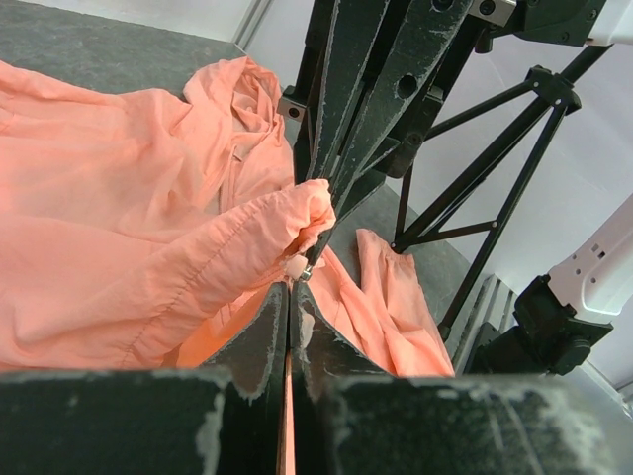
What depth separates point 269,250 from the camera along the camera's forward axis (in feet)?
0.50

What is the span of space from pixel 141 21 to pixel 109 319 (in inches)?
27.05

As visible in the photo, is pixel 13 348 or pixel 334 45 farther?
pixel 13 348

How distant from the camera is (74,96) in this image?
426mm

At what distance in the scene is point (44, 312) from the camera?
0.21 m

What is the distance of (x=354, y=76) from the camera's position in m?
0.17

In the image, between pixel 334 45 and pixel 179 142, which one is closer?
pixel 334 45

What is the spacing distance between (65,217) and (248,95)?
435mm

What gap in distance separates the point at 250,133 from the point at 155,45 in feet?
0.81

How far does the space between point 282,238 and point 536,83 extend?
1.524ft

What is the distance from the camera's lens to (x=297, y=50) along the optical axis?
35.43 inches

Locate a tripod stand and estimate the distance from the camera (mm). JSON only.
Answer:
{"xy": [483, 208], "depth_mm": 791}

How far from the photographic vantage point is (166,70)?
2.073 ft

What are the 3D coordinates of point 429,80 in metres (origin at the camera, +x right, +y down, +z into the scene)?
(0.049, -0.069, 0.190)

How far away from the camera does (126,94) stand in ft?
1.57

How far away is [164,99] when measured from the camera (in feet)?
1.65

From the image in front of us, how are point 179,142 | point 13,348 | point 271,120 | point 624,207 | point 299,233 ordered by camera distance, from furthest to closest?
point 271,120
point 179,142
point 624,207
point 13,348
point 299,233

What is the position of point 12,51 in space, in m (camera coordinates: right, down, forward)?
(-0.332, -0.203, 0.447)
